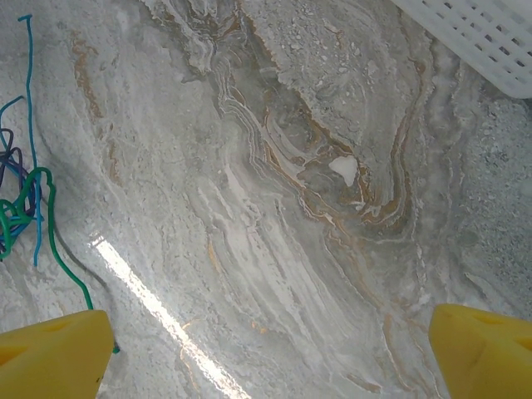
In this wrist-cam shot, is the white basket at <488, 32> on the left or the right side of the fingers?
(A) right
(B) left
(A) right
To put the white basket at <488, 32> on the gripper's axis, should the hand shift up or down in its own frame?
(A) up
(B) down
(A) up
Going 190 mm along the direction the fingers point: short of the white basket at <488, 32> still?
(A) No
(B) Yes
(A) No
